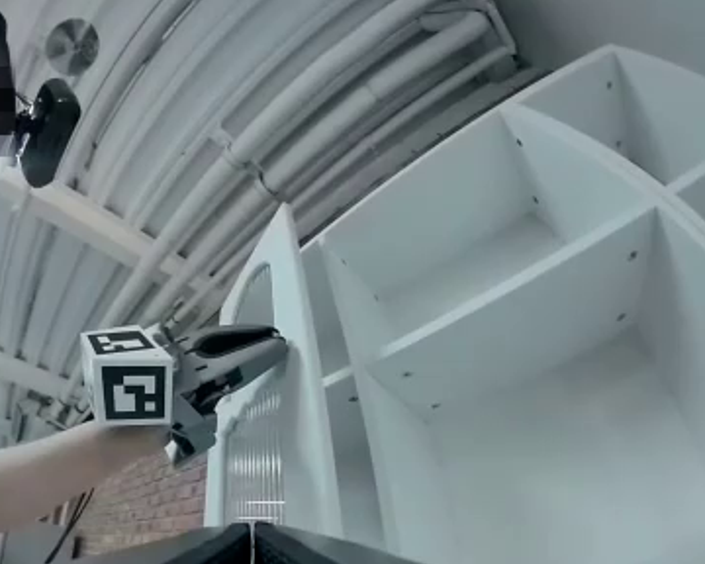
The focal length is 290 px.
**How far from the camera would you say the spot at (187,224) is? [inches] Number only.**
42.9

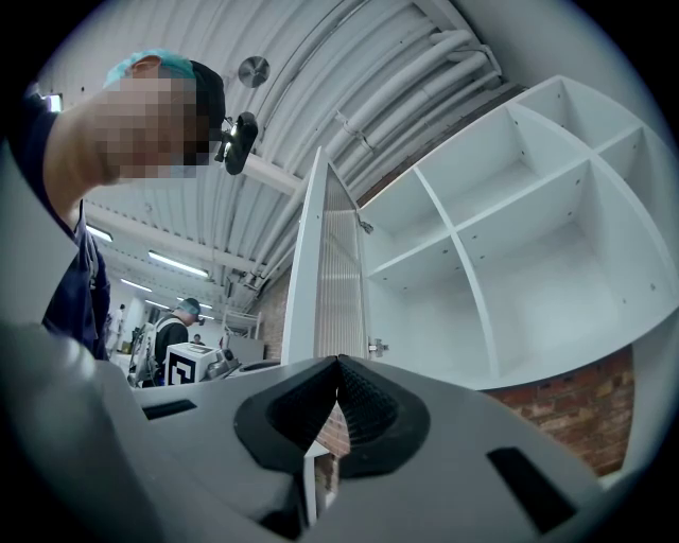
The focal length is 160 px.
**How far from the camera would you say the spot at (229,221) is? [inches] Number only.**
73.9

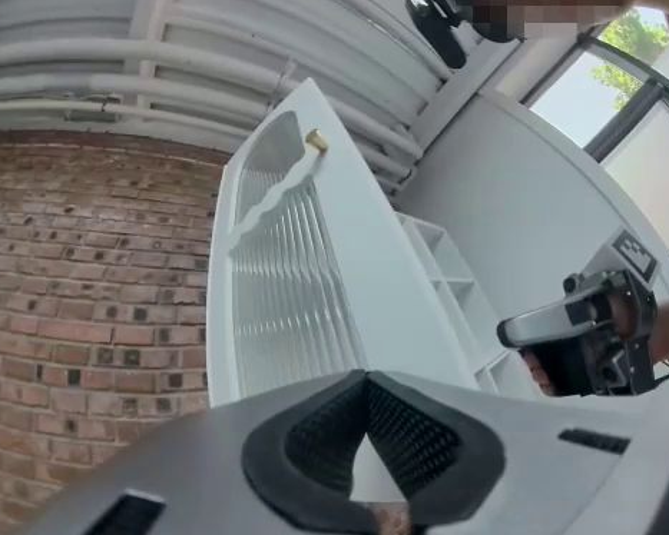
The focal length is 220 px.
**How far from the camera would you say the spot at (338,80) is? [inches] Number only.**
45.0

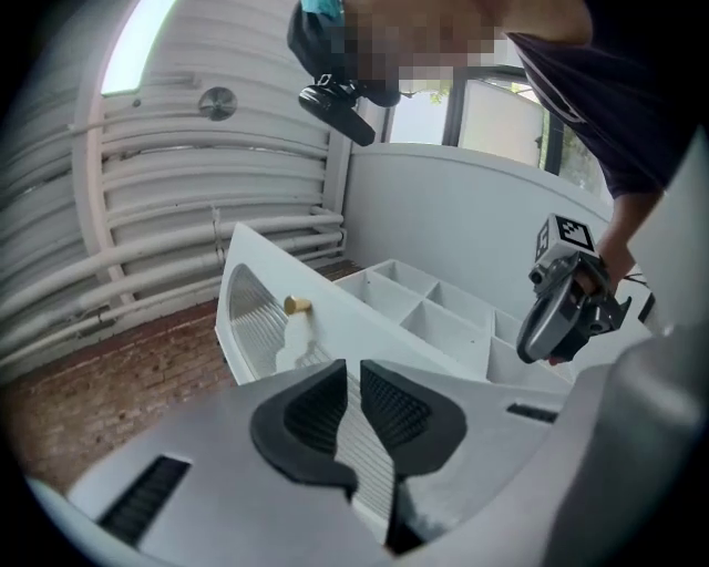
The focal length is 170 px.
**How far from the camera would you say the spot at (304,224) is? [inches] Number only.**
44.9

